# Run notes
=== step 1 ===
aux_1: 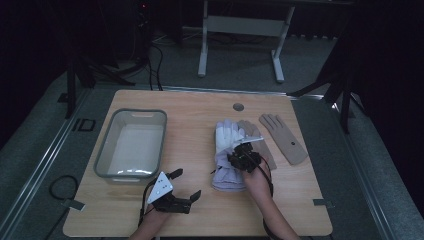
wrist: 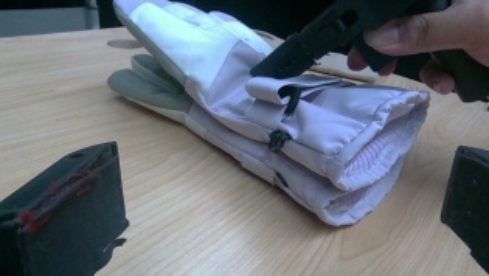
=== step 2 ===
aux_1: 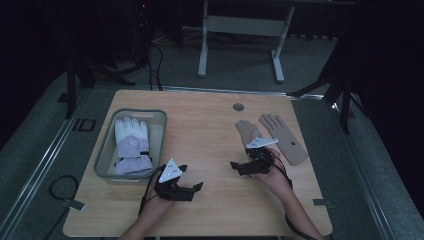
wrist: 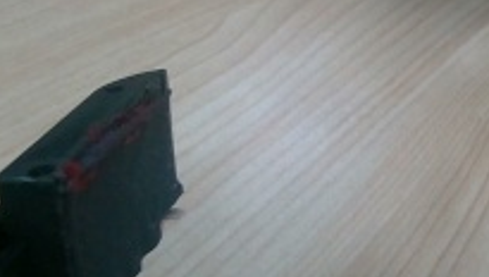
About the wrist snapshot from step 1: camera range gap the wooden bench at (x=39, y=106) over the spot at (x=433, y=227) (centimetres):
8
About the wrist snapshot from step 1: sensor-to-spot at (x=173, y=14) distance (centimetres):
27
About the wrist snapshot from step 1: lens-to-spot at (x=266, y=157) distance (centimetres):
21
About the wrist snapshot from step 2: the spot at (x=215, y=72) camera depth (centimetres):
19
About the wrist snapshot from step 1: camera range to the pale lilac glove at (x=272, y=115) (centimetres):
20
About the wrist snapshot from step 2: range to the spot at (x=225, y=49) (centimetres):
20
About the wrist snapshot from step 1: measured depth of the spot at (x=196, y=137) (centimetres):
26
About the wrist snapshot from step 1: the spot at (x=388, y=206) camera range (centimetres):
21
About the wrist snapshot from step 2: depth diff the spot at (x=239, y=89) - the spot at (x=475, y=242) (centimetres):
4
